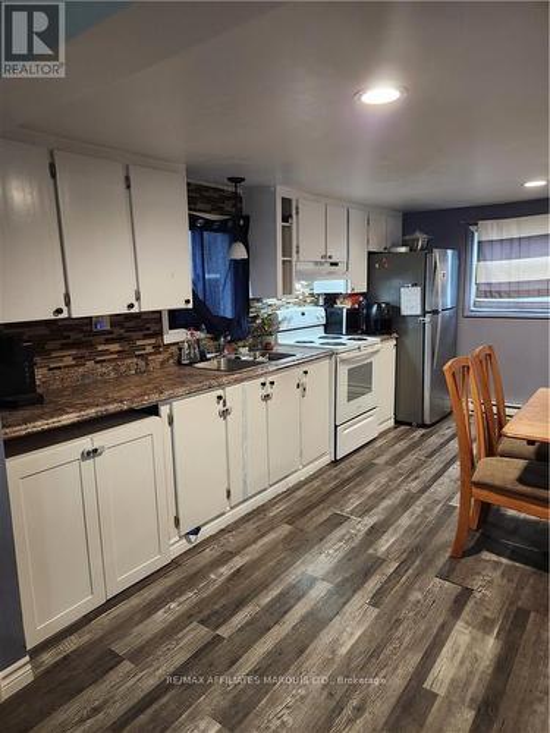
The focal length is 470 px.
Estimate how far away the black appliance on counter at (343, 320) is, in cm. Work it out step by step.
Endpoints: (325, 320), (361, 320)
Real size ~ 34.9 cm
Size in the image = 361 - 325 = 36 px
Distance from the camera = focal length * real size / size in the image = 470 * 34.9 / 36 = 455.6 cm
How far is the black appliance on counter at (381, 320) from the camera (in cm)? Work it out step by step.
Endpoints: (379, 301), (379, 335)
Real size ~ 32.2 cm
Size in the image = 335 - 301 = 34 px
Distance from the camera = focal length * real size / size in the image = 470 * 32.2 / 34 = 445.1 cm
